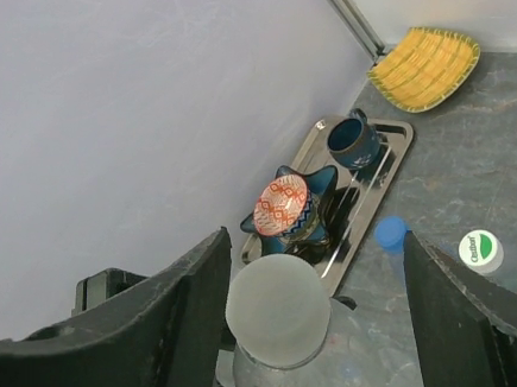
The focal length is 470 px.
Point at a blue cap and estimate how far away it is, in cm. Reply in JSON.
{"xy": [390, 232], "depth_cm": 43.3}
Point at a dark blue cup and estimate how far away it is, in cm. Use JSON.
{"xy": [353, 139], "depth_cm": 81.7}
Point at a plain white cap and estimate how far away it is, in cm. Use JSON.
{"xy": [279, 305], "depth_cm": 14.6}
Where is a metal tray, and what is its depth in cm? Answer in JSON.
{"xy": [361, 190], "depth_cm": 79.4}
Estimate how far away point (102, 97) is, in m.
0.695
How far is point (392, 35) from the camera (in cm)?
95.7
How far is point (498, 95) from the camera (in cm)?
72.8
